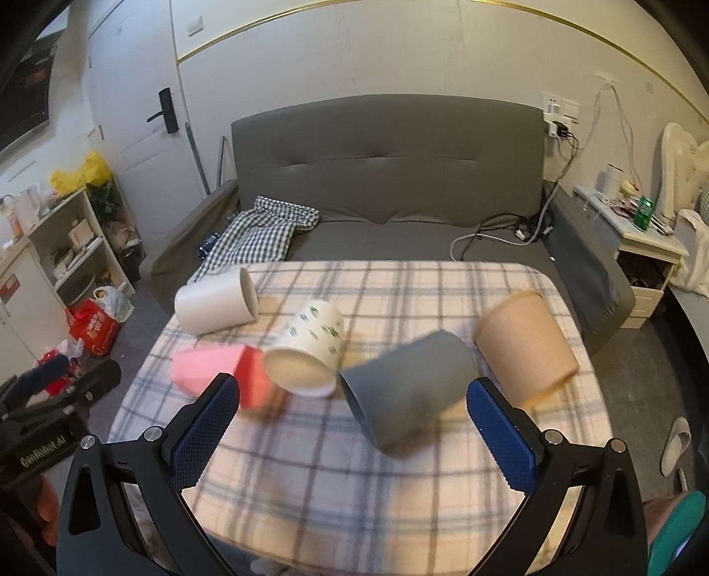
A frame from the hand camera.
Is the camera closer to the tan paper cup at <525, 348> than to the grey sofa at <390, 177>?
Yes.
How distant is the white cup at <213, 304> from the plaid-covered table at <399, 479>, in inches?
Approx. 10.9in.
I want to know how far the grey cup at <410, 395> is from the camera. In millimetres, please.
Approx. 185mm.
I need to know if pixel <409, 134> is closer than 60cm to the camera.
No.
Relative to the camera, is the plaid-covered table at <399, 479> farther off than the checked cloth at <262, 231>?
No.
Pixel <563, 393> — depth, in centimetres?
Approx. 21.4cm.
